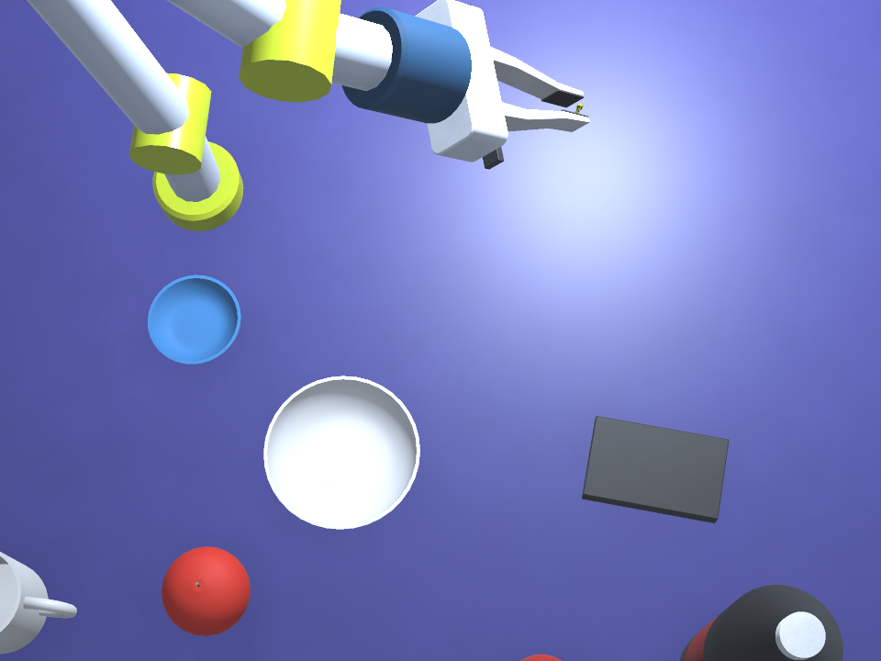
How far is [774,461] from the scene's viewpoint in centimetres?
135.9

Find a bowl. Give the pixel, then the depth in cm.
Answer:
(194, 319), 140.8 cm

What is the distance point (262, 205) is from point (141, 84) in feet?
0.87

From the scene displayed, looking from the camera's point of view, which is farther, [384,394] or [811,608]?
[384,394]

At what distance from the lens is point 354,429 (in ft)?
4.51

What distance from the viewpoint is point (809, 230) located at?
1.42m

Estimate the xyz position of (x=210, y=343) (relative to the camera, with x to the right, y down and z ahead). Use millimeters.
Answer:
(-210, 12, 1401)

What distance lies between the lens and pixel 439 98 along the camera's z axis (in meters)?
1.07

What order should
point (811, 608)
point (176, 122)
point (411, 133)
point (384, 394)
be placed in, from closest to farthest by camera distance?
point (811, 608) → point (176, 122) → point (384, 394) → point (411, 133)

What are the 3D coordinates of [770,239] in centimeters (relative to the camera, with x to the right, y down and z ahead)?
(30.6, -8.5, 142.2)

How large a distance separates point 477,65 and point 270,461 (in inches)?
16.51

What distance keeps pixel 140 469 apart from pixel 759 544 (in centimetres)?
55.0

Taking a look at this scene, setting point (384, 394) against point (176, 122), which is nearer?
point (176, 122)

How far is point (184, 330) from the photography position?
4.611 feet

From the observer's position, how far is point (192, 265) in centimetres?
142.9

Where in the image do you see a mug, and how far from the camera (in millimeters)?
(26,607), 1266 millimeters

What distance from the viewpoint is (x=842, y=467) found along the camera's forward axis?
4.447 ft

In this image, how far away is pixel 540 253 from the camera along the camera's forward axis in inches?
56.04

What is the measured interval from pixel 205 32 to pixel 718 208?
52.5cm
